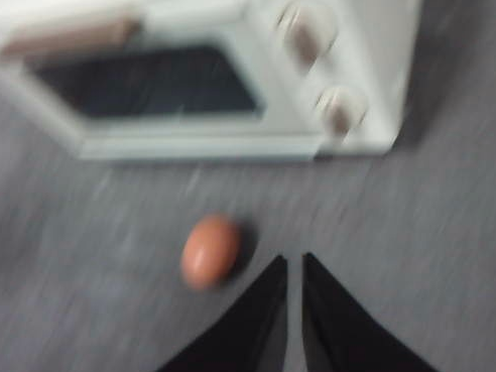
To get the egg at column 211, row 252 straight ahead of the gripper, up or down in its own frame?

The gripper should go down.

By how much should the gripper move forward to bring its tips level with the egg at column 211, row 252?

7.8in in the pointing direction.

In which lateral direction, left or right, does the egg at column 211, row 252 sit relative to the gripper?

Confirmed: left.

